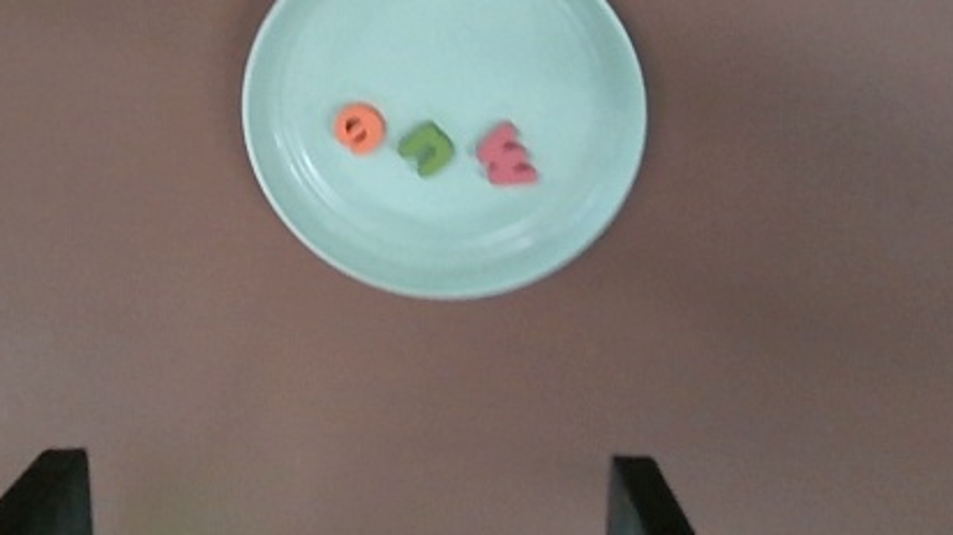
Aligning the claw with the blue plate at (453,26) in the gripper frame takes 32mm right and 88mm up.
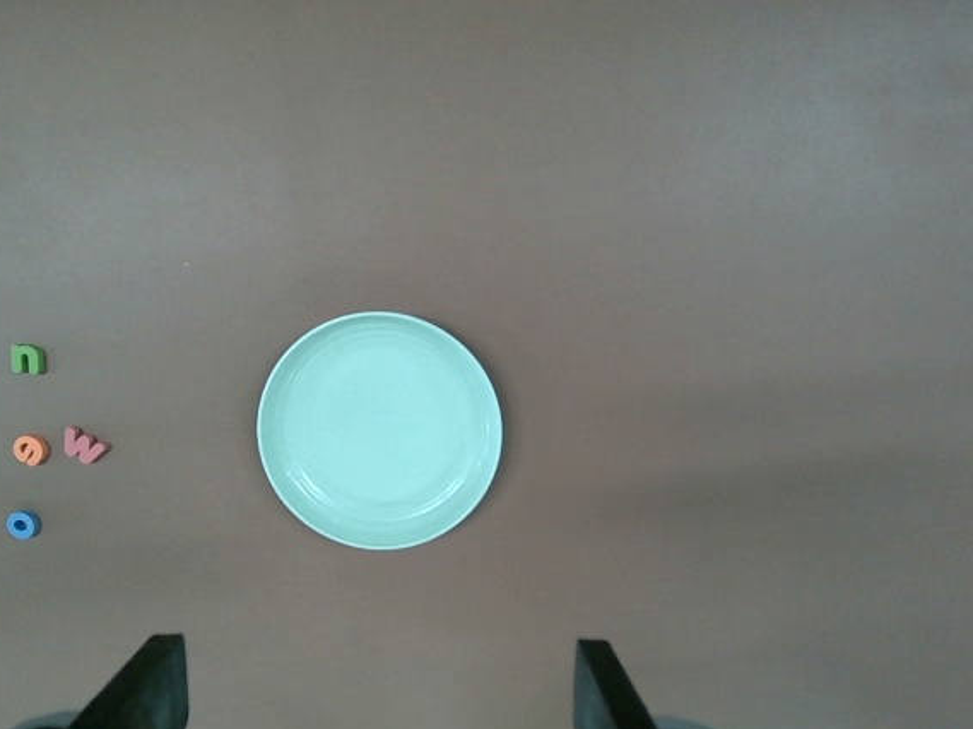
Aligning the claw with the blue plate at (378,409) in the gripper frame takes 28mm left and 17mm up.
